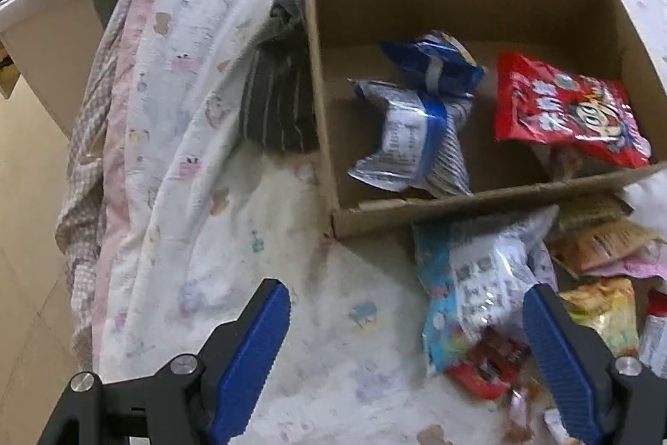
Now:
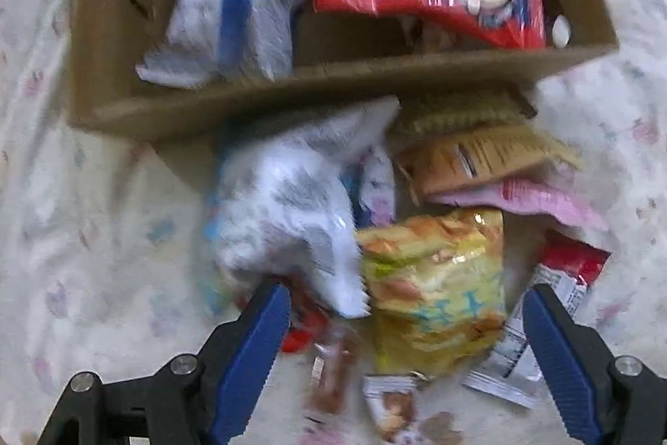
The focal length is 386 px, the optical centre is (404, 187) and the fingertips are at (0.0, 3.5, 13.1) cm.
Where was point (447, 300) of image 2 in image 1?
[612, 336]
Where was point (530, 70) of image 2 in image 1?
[628, 180]
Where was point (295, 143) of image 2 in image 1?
[511, 237]
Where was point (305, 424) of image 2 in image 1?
out of view
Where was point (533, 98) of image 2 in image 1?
[626, 199]
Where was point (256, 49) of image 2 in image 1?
[451, 165]
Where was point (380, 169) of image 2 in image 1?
[545, 257]
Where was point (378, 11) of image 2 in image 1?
[547, 142]
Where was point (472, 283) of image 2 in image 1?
[624, 325]
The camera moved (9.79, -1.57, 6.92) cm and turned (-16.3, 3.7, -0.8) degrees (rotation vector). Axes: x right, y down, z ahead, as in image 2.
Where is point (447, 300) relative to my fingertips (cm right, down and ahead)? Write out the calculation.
Same point in image 1: (612, 336)
Lens distortion: too large to triangulate
Estimated depth ≈ 16.5 cm
Right of the camera ≈ 1.9 cm
Down from the camera ≈ 5.0 cm
Offset = (right, down, depth) − fingertips = (1.9, 5.0, 16.5) − (0.0, 3.5, 13.1) = (1.9, 1.5, 3.4) cm
Between the fingers? no
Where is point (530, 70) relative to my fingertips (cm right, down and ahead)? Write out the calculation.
Same point in image 1: (628, 180)
Lens distortion: too large to triangulate
Estimated depth ≈ 20.9 cm
Right of the camera ≈ 7.3 cm
Down from the camera ≈ -6.8 cm
Offset = (right, down, depth) − fingertips = (7.3, -6.8, 20.9) − (0.0, 3.5, 13.1) = (7.3, -10.3, 7.8) cm
Between the fingers? no
